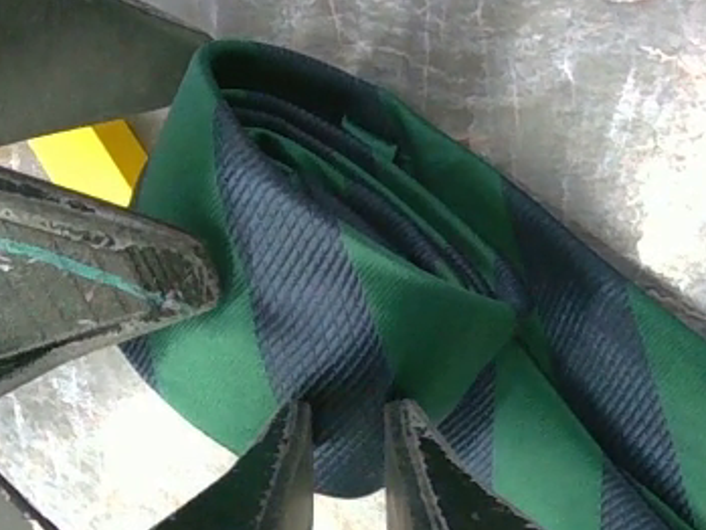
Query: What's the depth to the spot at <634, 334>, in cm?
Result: ~15.1 cm
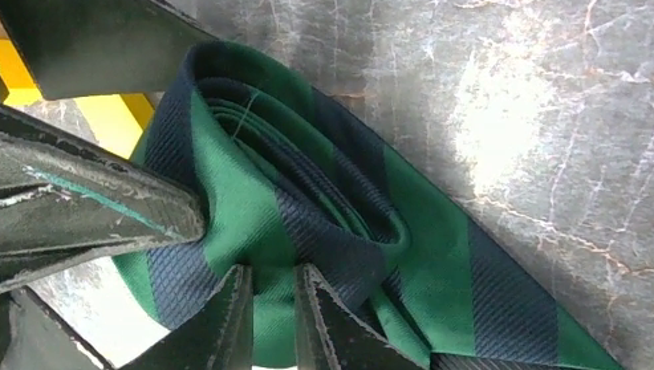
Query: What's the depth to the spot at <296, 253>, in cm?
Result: ~14.0 cm
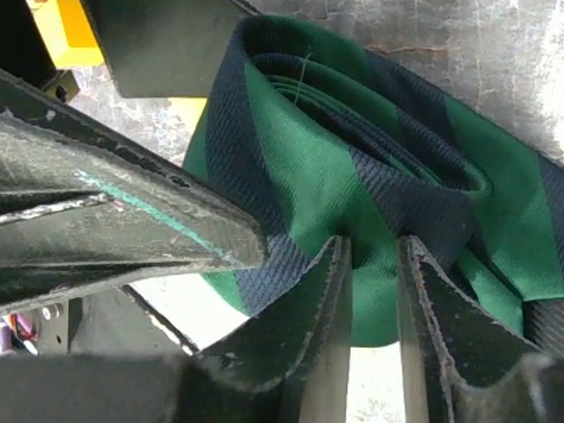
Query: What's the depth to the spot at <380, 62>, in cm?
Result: ~16.7 cm
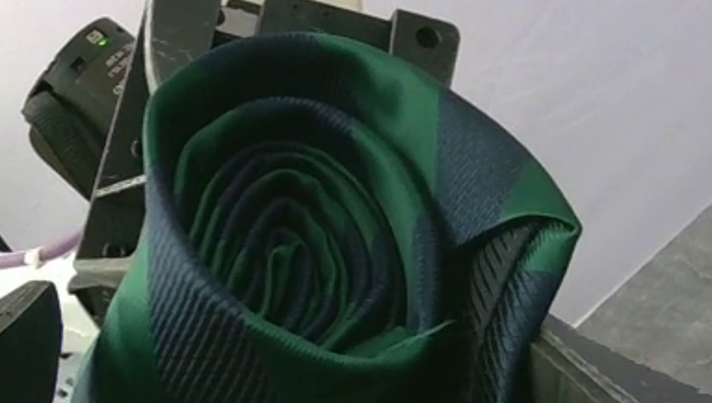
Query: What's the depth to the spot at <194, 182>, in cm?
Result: ~14.5 cm
